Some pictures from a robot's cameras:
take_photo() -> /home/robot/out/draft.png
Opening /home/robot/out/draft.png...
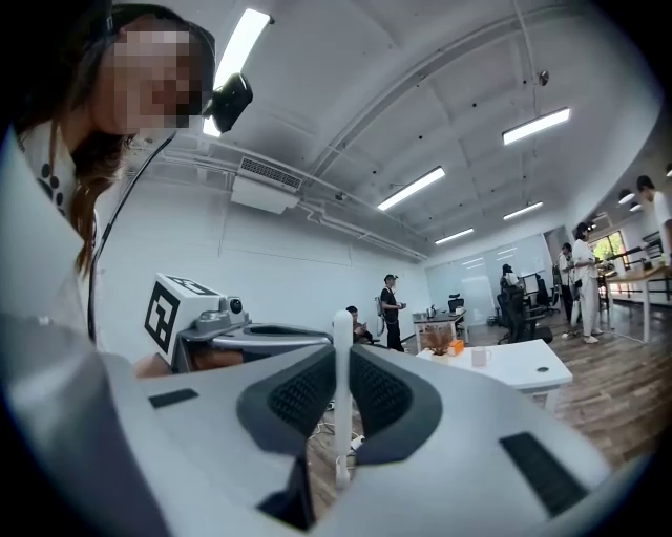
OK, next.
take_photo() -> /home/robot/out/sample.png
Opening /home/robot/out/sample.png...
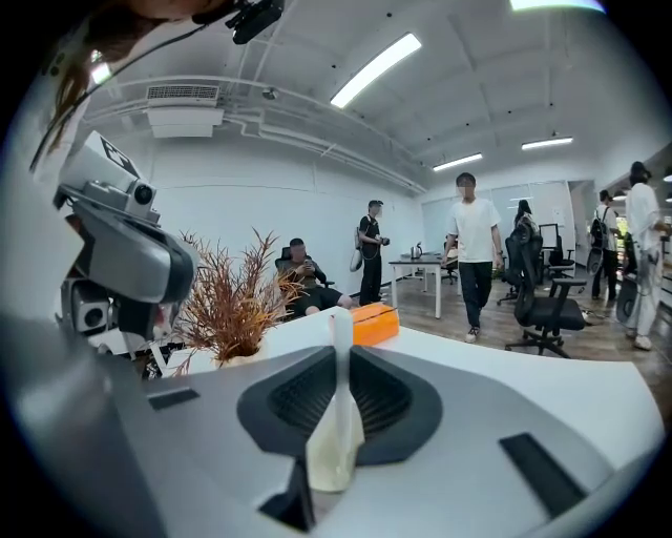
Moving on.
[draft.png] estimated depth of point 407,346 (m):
3.7
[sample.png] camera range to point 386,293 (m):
3.3
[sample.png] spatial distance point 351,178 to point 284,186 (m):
1.5
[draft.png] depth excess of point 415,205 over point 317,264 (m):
1.0
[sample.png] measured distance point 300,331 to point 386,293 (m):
3.1
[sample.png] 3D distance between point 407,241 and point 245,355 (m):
4.8
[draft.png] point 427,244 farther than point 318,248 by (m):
2.7
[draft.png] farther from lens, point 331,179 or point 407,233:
point 407,233
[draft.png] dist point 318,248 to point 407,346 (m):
3.3
